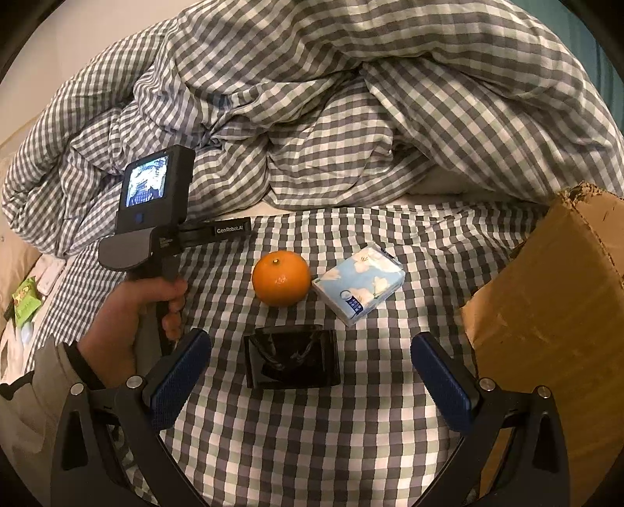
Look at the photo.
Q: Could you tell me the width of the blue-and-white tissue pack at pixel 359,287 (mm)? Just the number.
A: 54
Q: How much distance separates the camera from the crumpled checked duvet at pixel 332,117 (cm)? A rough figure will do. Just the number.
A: 25
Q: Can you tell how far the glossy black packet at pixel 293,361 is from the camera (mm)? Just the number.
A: 167
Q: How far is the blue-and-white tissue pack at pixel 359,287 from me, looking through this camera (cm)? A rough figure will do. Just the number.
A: 21
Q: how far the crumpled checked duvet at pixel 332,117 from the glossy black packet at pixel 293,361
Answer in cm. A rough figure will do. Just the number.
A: 26
